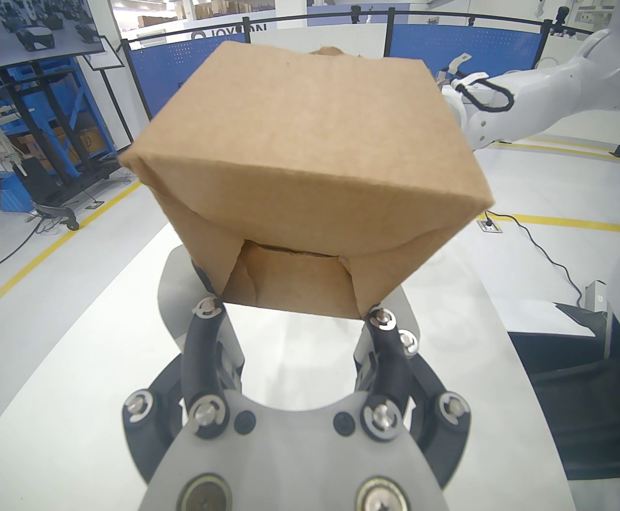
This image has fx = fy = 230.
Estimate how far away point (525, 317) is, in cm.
57.6
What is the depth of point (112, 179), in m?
2.217
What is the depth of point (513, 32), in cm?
184.2
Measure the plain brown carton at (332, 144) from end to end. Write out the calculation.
Real span ≈ 10.7 cm
Endpoints: (196, 263), (424, 65)
Apparent span = √((424 - 196)² + (263 - 65)²) = 302 px
